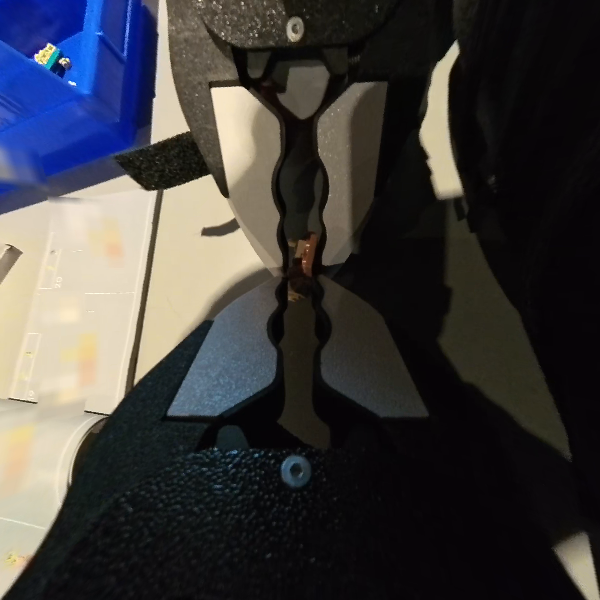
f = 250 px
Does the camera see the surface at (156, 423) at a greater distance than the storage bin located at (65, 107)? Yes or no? no
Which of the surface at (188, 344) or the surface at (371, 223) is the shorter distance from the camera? the surface at (188, 344)
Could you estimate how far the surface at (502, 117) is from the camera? roughly 10.8 cm
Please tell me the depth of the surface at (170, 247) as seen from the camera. roughly 20.2 cm
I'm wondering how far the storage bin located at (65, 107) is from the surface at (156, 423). roughly 26.1 cm
